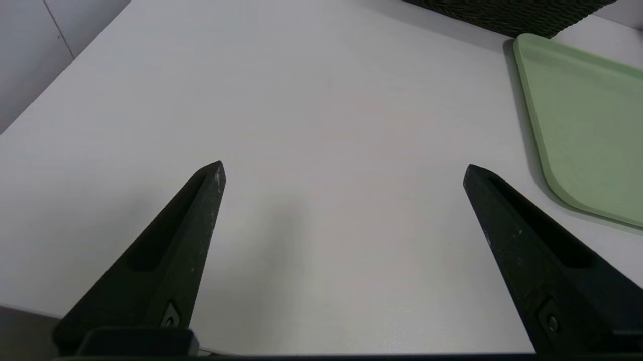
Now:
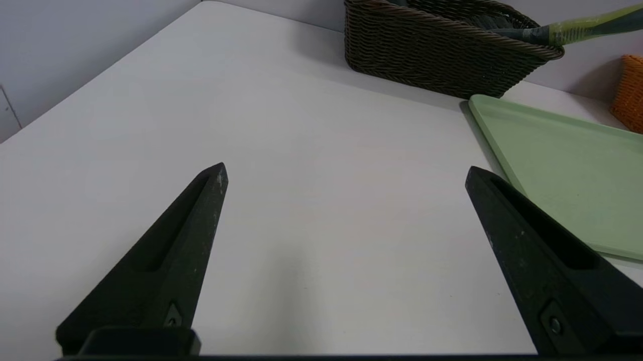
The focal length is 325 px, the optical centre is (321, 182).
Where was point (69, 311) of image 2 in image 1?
[139, 228]
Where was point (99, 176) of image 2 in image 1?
[149, 111]
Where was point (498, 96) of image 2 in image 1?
[549, 36]
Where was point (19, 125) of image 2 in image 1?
[70, 53]
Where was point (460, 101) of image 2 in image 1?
[505, 39]
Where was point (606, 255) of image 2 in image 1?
[609, 218]
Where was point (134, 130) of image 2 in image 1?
[175, 63]
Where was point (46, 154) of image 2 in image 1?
[101, 86]
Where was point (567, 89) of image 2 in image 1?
[637, 25]
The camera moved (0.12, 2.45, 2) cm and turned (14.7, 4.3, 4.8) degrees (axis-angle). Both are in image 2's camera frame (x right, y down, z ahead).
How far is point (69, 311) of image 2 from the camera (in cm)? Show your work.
In image 1: (139, 228)
Lens distortion: small
Without the rotation = (139, 228) rotated by (-14.7, -4.3, -4.8) degrees = (97, 342)
Shift in y = 342 - 311 = 31 px
Pixels from centre = 342 - 182 = 160 px
Depth = (focal length * move down - pixels from centre * move ahead) / shift = (325 * 2.45 - 160 * 2) / 31 = (796.25 - 320) / 31 = 476.25 / 31 = 15.4 cm
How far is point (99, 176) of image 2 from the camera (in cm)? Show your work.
In image 1: (149, 111)
Lens distortion: small
Without the rotation = (149, 111) rotated by (-14.7, -4.3, -4.8) degrees = (118, 210)
Shift in y = 210 - 176 = 34 px
Pixels from centre = 210 - 182 = 28 px
Depth = (focal length * move down - pixels from centre * move ahead) / shift = (325 * 2.45 - 28 * 2) / 34 = (796.25 - 56) / 34 = 740.25 / 34 = 21.8 cm
